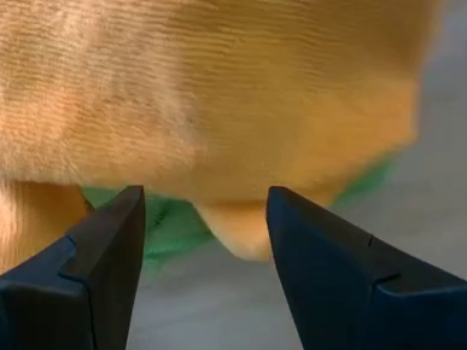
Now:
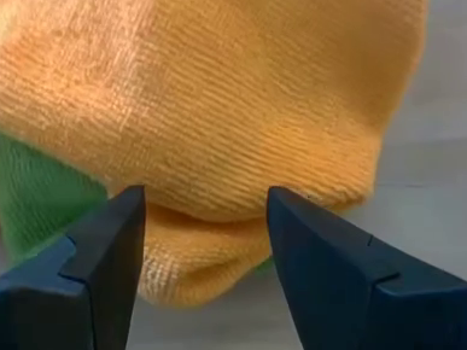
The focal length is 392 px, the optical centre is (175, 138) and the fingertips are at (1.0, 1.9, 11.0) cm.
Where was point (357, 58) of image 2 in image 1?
[379, 24]
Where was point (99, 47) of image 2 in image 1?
[146, 105]
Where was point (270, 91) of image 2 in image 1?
[302, 83]
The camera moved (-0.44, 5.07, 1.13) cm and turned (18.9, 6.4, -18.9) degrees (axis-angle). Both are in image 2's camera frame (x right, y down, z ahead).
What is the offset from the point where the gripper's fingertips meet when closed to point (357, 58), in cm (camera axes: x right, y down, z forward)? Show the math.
Same point in image 1: (379, 24)
Lens distortion: small
Corrected for the turn = (379, 24) rotated by (-18.9, -6.4, 18.9) degrees = (328, 217)
Shift in y = 217 - 58 = 159 px
Pixels from centre = 217 - 138 = 79 px
Depth = (focal length · move down - pixels from centre · move ahead) / shift = (392 · 5.07 - 79 · 1.13) / 159 = (1987.44 - 89.27) / 159 = 1898.17 / 159 = 11.9 cm
Right of the camera = (x - centre x) · depth / focal length = (357 - 175) · 11.9 / 392 = 5.5 cm
Down from the camera = (y - centre y) · depth / focal length = (58 - 138) · 11.9 / 392 = -2.4 cm
From the fingertips = (right, down, depth) - fingertips = (5.5, -2.4, 11.9) - (1.0, 1.9, 11.0) = (4.5, -4.3, 0.9) cm
Is that point where the fingertips would close? no
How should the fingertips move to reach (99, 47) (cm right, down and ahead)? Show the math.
Same point in image 1: (146, 105)
Lens distortion: small
Corrected for the turn = (146, 105) rotated by (-18.9, -6.4, 18.9) degrees = (92, 219)
Shift in y = 219 - 47 = 172 px
Pixels from centre = 219 - 138 = 81 px
Depth = (focal length · move down - pixels from centre · move ahead) / shift = (392 · 5.07 - 81 · 1.13) / 172 = (1987.44 - 91.53) / 172 = 1895.91 / 172 = 11.0 cm
Right of the camera = (x - centre x) · depth / focal length = (99 - 175) · 11.0 / 392 = -2.1 cm
Down from the camera = (y - centre y) · depth / focal length = (47 - 138) · 11.0 / 392 = -2.6 cm
From the fingertips = (right, down, depth) - fingertips = (-2.1, -2.6, 11.0) - (1.0, 1.9, 11.0) = (-3.1, -4.5, 0.0) cm
Is that point where the fingertips would close? no
